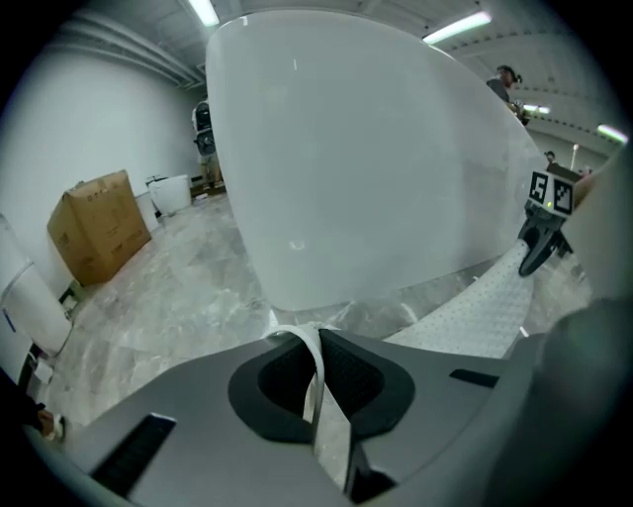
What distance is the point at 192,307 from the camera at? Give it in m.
Estimated at 0.381 m.

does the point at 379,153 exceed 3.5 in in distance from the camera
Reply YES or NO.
YES

